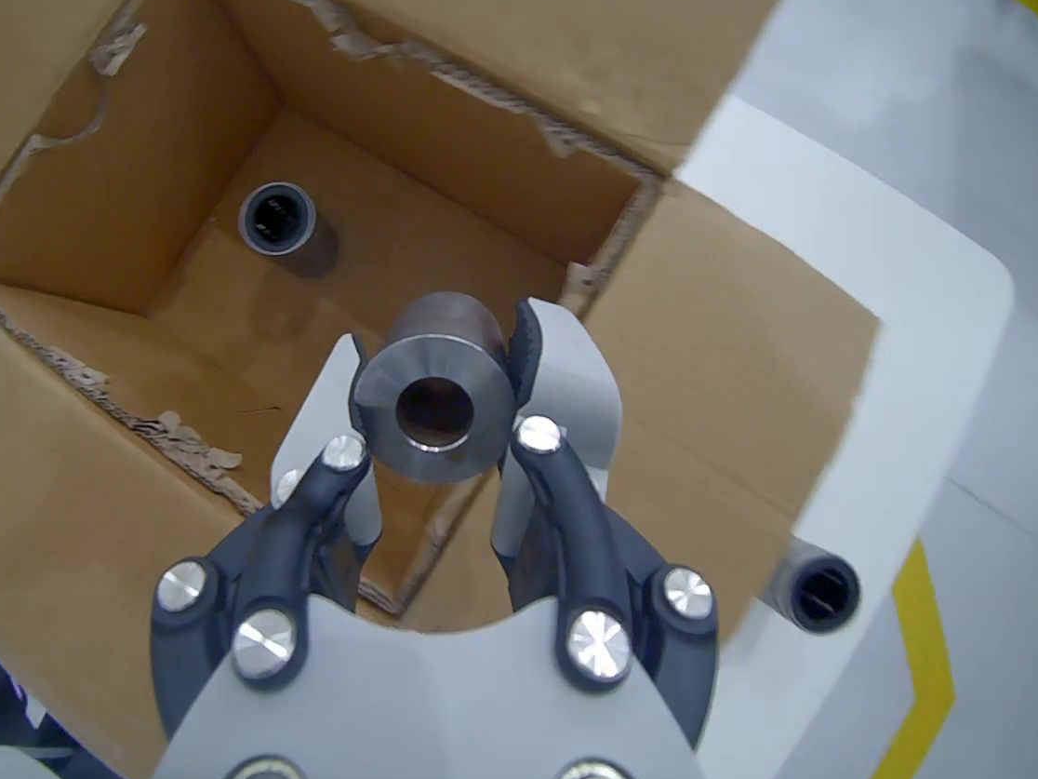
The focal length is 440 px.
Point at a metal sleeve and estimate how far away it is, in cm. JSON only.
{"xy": [474, 388], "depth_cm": 9.5}
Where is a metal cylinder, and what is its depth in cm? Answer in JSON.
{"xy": [437, 415], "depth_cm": 10.2}
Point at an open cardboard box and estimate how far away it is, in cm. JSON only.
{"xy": [448, 174], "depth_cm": 32.1}
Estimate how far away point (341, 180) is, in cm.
36.9
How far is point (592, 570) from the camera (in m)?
0.067
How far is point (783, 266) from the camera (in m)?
0.193
